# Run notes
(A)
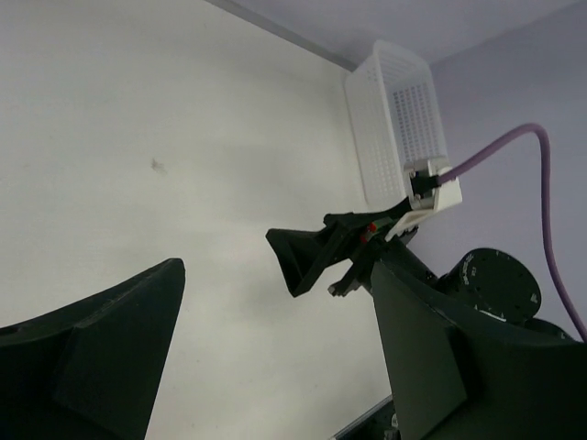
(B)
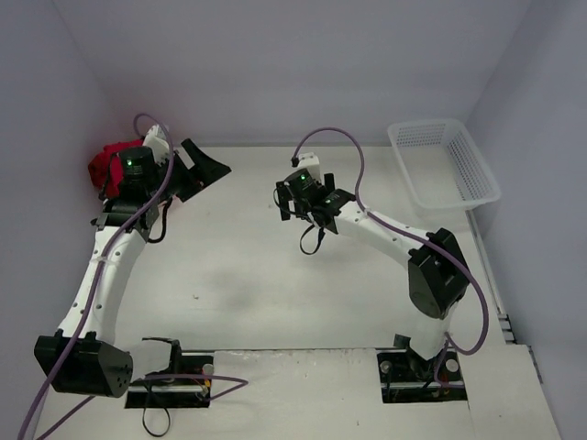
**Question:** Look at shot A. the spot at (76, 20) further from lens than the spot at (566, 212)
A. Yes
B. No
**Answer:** B

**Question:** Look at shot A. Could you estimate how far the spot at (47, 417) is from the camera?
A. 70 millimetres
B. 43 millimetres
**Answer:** A

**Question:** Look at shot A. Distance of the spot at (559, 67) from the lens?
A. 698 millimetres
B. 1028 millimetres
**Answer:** A

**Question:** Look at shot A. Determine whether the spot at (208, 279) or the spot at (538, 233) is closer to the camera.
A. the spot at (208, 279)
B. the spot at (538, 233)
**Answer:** A

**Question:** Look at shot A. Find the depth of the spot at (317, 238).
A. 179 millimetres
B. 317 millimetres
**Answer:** B

